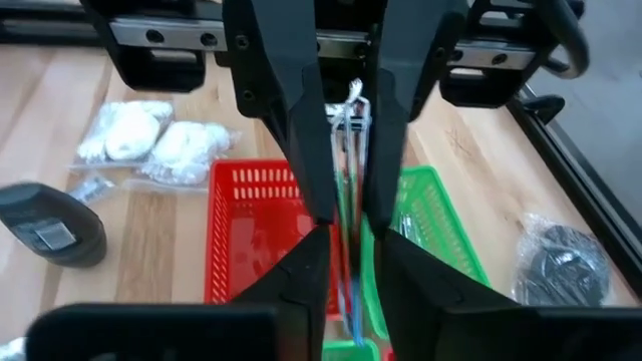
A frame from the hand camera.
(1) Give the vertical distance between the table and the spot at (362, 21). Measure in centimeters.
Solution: Approximately 24.3 cm.
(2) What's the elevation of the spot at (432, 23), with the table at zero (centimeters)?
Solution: Approximately 25.7 cm.
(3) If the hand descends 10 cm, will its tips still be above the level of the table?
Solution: Yep.
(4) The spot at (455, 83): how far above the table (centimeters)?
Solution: Approximately 21.7 cm.
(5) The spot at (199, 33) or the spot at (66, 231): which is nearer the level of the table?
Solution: The spot at (66, 231).
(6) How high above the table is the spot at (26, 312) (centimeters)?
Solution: Approximately 0.0 cm.
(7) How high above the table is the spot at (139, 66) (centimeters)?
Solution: Approximately 20.9 cm.
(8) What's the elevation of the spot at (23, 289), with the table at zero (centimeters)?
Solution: Approximately 0.0 cm.
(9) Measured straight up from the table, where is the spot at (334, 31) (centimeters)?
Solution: Approximately 23.9 cm.
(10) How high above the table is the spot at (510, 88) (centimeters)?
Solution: Approximately 22.3 cm.
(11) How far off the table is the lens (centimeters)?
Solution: Approximately 30.8 cm.
